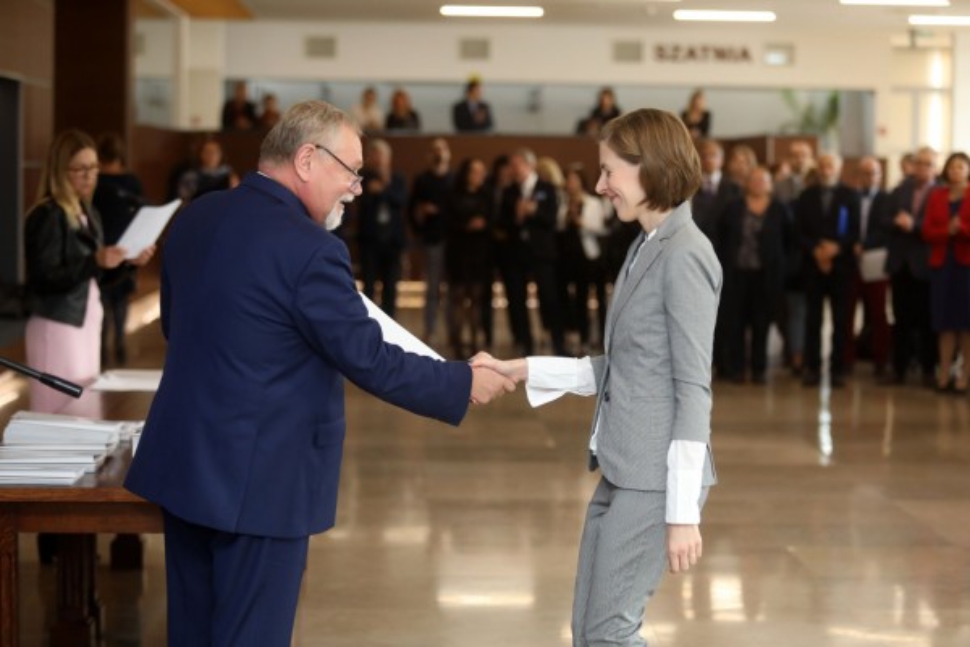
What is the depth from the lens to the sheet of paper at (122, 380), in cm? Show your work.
Opposite edges: (95, 380), (160, 380)
True size across the view ≈ 21.5 cm
Size in pixels = 160 - 95 = 65 px
Focal length ≈ 1710 px
Distance from the camera = focal length × true size / size in pixels = 1710 × 21.5 / 65 = 565.6 cm
